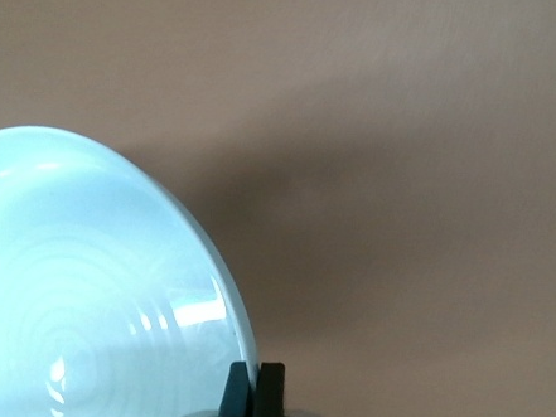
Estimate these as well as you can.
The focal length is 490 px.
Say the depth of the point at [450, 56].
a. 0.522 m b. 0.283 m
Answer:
b. 0.283 m
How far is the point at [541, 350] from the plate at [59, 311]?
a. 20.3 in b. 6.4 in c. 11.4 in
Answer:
c. 11.4 in
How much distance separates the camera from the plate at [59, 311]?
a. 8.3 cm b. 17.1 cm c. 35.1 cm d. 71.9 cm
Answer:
b. 17.1 cm
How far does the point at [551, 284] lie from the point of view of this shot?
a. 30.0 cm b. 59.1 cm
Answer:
a. 30.0 cm
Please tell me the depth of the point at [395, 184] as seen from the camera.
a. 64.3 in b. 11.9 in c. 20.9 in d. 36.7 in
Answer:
b. 11.9 in
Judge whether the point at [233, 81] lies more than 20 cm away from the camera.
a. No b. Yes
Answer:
b. Yes
